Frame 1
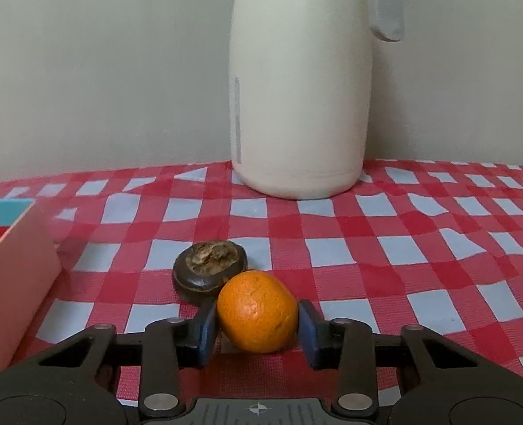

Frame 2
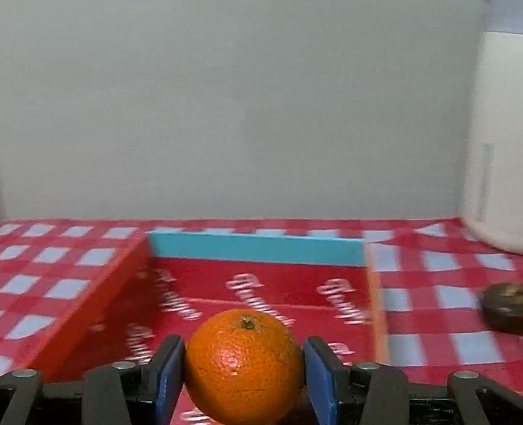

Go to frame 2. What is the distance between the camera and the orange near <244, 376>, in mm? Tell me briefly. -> The orange near <244, 376> sits 121 millimeters from the camera.
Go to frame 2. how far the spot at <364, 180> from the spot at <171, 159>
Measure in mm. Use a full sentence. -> The distance from the spot at <364, 180> to the spot at <171, 159> is 235 millimeters.
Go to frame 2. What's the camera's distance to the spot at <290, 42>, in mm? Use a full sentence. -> Looking through the camera, the spot at <290, 42> is about 484 millimeters away.
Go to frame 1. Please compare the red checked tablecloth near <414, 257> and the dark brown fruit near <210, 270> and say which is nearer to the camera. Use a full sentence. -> Of the dark brown fruit near <210, 270> and the red checked tablecloth near <414, 257>, the one nearer the lens is the dark brown fruit.
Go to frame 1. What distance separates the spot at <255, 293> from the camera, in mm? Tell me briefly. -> The spot at <255, 293> is at a depth of 133 millimeters.
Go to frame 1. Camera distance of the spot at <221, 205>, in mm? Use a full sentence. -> The spot at <221, 205> appears at a camera distance of 278 millimeters.
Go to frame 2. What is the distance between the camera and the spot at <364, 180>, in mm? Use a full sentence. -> The spot at <364, 180> lies at roughly 529 millimeters from the camera.
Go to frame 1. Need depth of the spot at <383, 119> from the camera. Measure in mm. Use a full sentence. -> The distance between the camera and the spot at <383, 119> comes out to 394 millimeters.
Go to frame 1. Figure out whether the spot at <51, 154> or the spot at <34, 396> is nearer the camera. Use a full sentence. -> Comparing the spot at <34, 396> and the spot at <51, 154>, the smaller distance from the camera belongs to the spot at <34, 396>.
